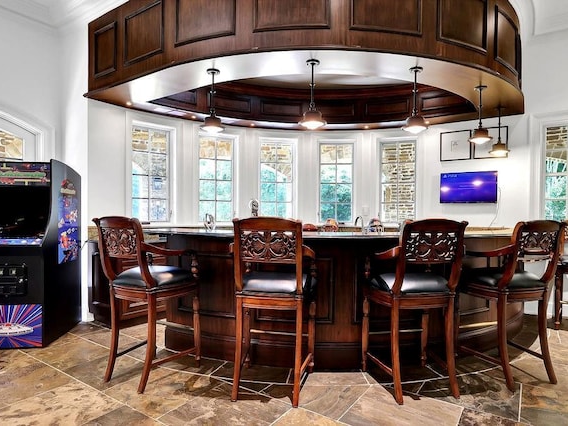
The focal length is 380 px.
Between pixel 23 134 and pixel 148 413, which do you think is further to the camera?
pixel 23 134

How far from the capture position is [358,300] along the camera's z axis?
9.13 ft

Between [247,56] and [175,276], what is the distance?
5.87 ft

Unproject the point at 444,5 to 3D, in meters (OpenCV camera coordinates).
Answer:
(1.27, -1.64, 2.98)

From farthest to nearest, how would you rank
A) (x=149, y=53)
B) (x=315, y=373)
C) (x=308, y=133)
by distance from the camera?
(x=308, y=133), (x=149, y=53), (x=315, y=373)

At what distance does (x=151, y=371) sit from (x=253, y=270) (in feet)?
3.50

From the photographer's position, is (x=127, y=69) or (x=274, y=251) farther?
(x=127, y=69)

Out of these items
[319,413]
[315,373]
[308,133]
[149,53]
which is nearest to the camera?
[319,413]

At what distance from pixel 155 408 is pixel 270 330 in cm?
91

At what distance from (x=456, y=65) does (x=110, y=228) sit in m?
2.96

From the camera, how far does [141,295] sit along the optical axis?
2507 millimetres

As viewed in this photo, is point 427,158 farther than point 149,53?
Yes

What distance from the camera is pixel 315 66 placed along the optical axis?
3195 millimetres

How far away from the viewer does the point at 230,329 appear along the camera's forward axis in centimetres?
293

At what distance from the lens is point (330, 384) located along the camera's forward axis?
2.58 meters

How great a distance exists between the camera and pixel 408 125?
11.6ft

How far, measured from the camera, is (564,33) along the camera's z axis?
14.3ft

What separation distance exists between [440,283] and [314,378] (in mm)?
1096

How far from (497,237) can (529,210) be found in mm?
1949

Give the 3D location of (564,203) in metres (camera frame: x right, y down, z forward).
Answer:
(3.38, -0.11, 4.52)

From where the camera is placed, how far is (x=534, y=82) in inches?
179

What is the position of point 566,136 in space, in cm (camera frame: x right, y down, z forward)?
(340, -92, 450)

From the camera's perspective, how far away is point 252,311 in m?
2.84
